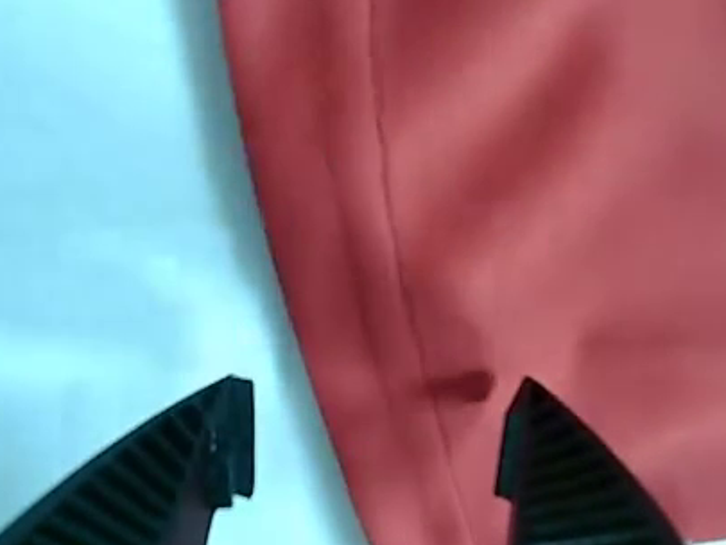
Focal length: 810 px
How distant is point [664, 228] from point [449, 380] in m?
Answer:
Somewhere around 0.042m.
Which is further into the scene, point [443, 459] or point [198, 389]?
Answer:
Looks like point [443, 459].
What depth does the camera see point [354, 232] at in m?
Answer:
It's roughly 0.120m from the lens.
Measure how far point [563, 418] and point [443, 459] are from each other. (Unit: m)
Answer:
Best guess: 0.033m.
